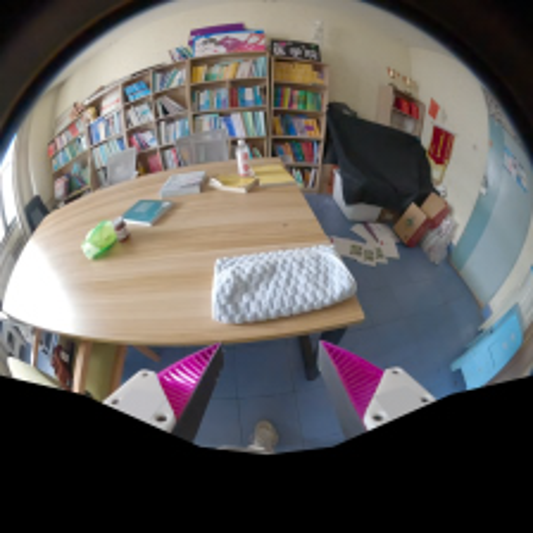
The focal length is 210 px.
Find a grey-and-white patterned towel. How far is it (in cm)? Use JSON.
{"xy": [284, 284], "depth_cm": 49.9}
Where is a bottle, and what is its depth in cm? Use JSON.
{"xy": [241, 160], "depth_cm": 93.9}
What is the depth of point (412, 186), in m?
1.736
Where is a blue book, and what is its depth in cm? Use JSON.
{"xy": [148, 212], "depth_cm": 78.7}
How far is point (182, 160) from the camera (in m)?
1.506
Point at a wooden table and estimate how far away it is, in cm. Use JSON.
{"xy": [143, 274], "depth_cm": 56.6}
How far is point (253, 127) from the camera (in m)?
1.853
